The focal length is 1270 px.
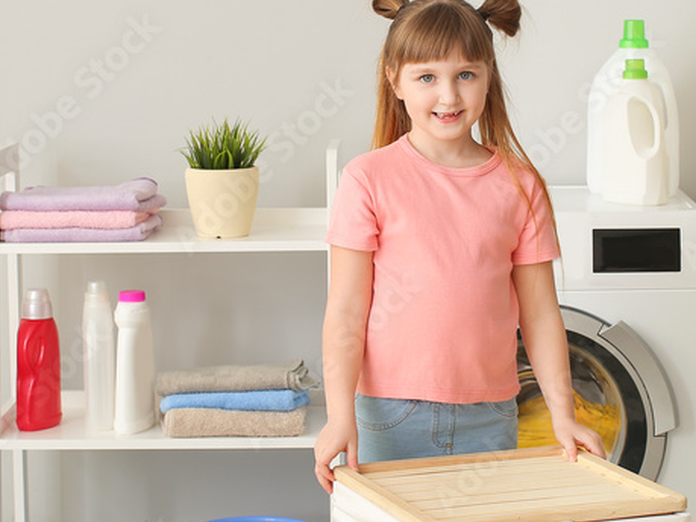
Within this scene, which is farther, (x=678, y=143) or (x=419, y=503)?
(x=678, y=143)

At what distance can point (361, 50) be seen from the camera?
2.49m

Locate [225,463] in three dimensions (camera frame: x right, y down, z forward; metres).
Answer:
(-0.25, 0.41, 2.64)

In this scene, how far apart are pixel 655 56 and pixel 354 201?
951 millimetres

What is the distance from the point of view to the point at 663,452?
7.36 feet

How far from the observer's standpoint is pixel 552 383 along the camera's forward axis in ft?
5.41

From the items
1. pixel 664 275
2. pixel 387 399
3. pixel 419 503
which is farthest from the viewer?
pixel 664 275

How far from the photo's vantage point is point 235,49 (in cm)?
251

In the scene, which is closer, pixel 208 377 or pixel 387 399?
pixel 387 399

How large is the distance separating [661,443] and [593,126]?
0.58 meters

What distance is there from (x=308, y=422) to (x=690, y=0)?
1105 mm

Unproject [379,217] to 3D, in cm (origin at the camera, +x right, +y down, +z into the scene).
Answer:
(4, -6, 163)

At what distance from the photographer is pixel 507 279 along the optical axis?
65.4 inches

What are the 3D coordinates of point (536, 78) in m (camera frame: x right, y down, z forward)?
(0.37, -0.36, 2.49)

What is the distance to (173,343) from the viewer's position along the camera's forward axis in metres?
2.60

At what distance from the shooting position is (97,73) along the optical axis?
8.27 feet

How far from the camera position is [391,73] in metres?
1.63

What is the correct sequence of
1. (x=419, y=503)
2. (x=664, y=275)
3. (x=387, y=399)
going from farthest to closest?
(x=664, y=275) → (x=387, y=399) → (x=419, y=503)

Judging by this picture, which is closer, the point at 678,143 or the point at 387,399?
the point at 387,399

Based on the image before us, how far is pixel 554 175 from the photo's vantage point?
8.29 feet

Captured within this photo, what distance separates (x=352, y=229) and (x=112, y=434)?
874 millimetres

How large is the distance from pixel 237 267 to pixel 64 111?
18.2 inches

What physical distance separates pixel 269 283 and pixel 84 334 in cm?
41
